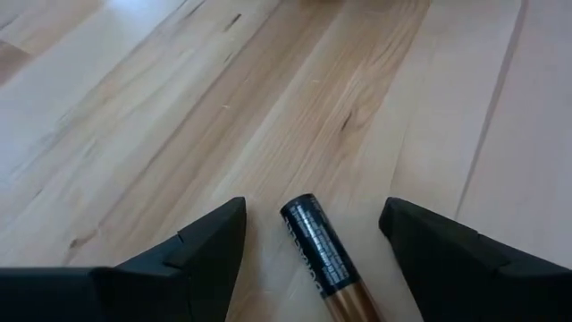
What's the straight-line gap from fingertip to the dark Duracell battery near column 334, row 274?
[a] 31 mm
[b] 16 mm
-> [a] 31 mm
